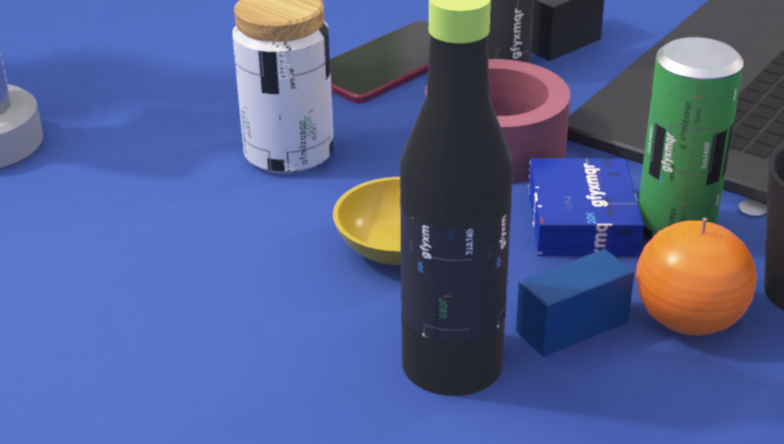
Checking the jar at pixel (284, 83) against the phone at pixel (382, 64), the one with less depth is the jar.
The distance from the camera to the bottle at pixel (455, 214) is 0.622 metres.
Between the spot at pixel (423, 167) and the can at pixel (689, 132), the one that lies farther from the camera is the can at pixel (689, 132).
